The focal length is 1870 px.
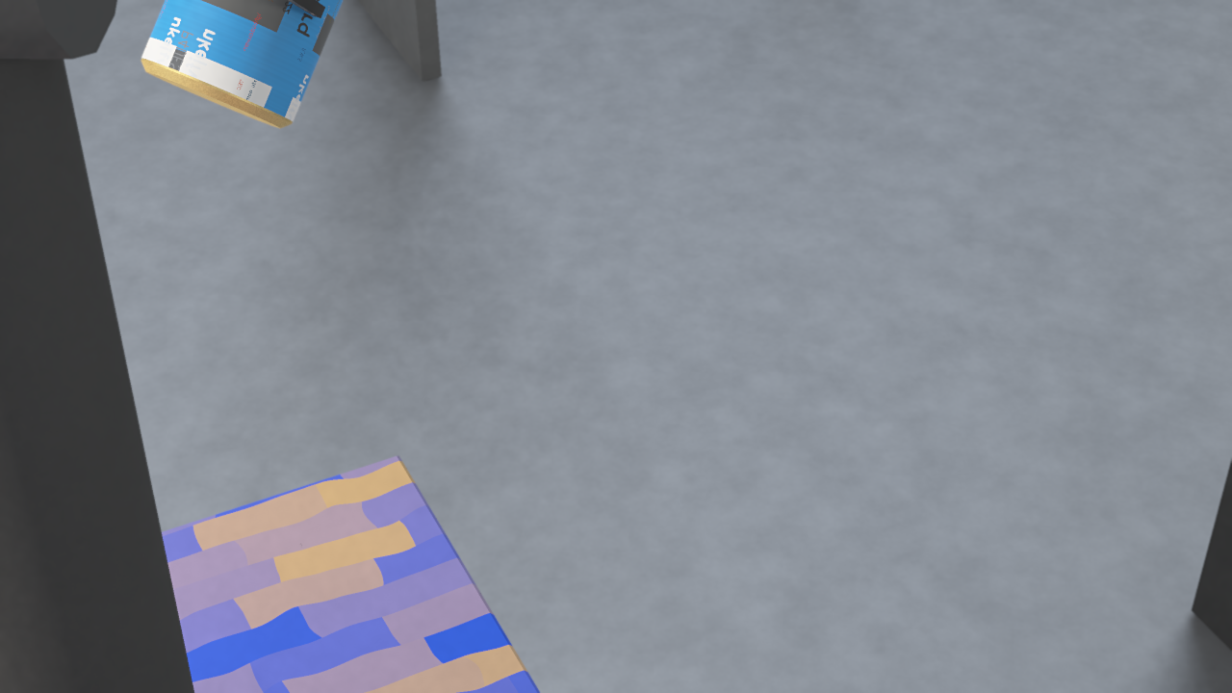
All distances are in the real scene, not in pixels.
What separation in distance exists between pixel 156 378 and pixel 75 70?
83.8 cm

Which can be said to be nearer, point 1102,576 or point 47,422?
point 47,422

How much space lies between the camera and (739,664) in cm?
204.6

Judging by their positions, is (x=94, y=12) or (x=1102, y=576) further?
(x=1102, y=576)

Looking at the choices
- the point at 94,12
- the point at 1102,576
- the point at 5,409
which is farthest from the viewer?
the point at 1102,576

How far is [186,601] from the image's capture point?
96.7 centimetres

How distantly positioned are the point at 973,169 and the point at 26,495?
2.384 m

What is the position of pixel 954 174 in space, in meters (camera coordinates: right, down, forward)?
(0.505, -0.257, 2.789)

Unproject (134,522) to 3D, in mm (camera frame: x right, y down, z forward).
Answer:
(-149, 54, 578)

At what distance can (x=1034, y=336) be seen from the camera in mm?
2487

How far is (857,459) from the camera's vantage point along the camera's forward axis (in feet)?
7.553

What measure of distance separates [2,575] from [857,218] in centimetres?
222.1

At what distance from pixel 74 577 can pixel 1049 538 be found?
5.792ft

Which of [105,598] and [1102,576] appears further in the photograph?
[1102,576]

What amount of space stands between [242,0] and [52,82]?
34.8 centimetres

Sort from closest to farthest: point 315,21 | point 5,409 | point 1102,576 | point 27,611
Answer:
point 5,409 < point 27,611 < point 315,21 < point 1102,576

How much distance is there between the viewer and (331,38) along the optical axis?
3125mm

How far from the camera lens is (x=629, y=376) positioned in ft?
7.974

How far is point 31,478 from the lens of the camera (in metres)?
0.541

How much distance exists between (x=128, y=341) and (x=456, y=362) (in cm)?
44.6

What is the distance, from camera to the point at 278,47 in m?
0.841

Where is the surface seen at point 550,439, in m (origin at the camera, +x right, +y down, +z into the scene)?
(-0.083, 0.116, 2.337)

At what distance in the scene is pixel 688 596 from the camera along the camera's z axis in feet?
6.976
